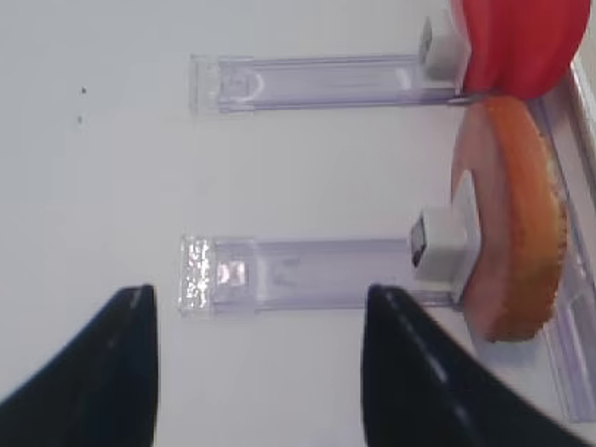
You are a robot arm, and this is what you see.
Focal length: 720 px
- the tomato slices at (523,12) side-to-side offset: right: 5in
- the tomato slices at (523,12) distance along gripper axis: 9in
